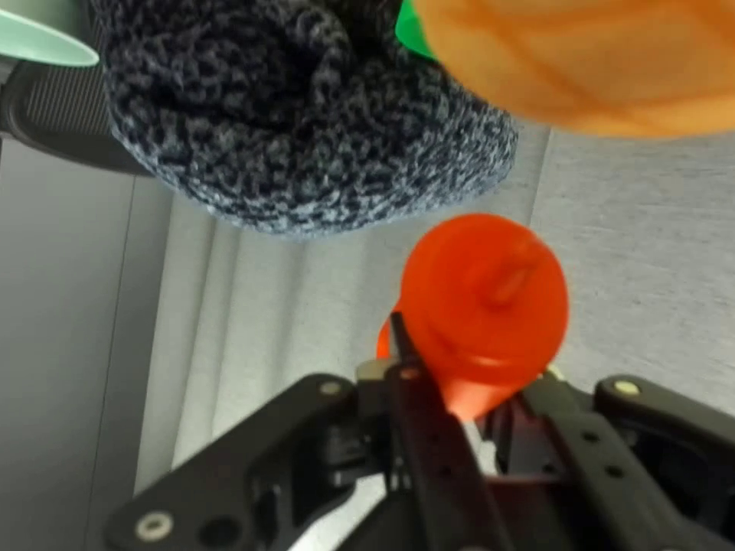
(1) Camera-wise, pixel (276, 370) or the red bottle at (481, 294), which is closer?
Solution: red bottle at (481, 294)
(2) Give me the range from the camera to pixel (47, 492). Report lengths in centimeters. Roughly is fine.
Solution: 198
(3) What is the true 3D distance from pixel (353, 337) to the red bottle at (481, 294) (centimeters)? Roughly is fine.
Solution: 107
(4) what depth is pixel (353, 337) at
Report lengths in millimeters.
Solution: 1180
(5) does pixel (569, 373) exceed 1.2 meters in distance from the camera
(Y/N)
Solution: N
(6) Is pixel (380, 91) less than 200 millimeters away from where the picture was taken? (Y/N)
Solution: N
